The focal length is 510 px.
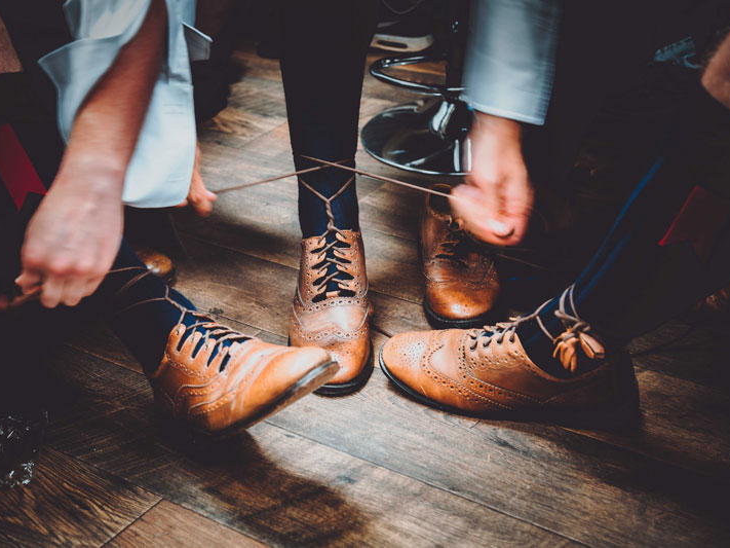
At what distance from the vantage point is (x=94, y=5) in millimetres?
566

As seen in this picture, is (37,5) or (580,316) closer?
(580,316)

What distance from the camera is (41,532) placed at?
2.03ft

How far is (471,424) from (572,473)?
0.48 ft

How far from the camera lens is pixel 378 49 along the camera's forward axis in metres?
2.25

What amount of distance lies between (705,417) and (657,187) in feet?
1.36

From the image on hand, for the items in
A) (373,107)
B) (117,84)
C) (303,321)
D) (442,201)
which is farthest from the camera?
(373,107)

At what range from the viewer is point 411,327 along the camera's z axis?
947 millimetres

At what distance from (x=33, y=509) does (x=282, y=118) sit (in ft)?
4.47

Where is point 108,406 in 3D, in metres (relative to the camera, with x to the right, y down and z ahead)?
(-0.39, 0.20, 0.78)

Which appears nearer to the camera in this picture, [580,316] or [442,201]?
[580,316]

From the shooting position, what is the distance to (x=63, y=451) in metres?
0.71

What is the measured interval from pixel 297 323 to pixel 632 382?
518 mm

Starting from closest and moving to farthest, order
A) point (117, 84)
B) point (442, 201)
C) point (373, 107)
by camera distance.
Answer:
point (117, 84)
point (442, 201)
point (373, 107)

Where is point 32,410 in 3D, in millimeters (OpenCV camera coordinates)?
(-500, 205, 759)

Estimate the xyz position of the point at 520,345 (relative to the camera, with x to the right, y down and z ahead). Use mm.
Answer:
(220, 102, 736)

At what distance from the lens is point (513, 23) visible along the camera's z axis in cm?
75

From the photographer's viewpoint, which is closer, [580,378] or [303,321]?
[580,378]

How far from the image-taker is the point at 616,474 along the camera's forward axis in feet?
2.33

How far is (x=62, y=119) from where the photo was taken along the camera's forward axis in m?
0.57

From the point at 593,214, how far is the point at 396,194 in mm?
483

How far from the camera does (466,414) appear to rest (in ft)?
2.57

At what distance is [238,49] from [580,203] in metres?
1.75
